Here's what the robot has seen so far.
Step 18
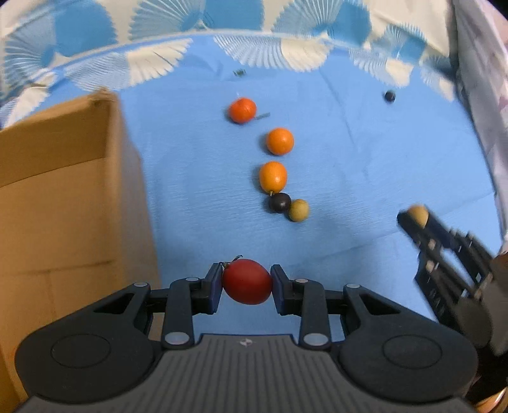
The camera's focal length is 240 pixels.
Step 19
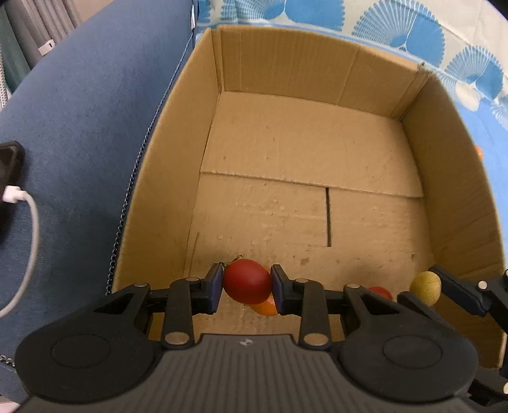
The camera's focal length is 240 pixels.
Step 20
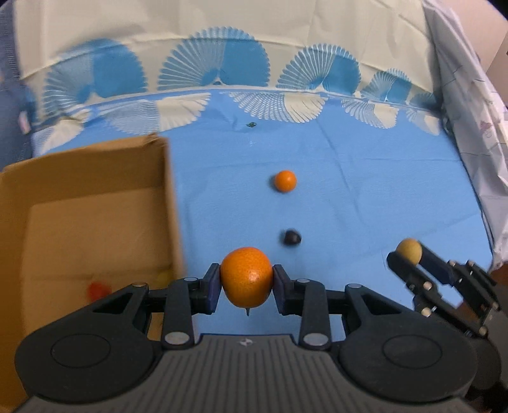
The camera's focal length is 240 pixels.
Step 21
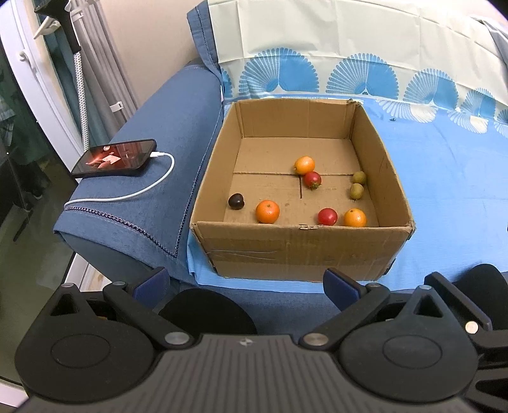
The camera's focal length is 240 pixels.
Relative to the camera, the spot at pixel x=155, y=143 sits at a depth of 35cm.
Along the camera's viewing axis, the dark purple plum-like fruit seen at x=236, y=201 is 40cm out.
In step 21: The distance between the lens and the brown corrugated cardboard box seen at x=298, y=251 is 29cm.
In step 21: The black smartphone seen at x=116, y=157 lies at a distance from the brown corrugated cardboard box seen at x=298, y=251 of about 31cm.
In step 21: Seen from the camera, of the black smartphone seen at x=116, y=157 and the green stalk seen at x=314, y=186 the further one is the green stalk.
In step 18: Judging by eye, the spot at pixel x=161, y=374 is 4cm from the camera.
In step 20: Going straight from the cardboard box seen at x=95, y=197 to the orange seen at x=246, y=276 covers 31cm.
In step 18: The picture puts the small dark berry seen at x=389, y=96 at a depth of 39cm.
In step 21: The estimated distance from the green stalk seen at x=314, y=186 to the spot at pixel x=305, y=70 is 47cm.
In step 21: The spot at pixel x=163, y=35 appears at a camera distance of 72cm.
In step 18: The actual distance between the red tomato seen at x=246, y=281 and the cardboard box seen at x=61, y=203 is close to 25cm.
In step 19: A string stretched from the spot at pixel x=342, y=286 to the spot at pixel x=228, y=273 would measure 12cm.
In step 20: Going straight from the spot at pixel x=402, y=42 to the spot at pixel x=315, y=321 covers 85cm.
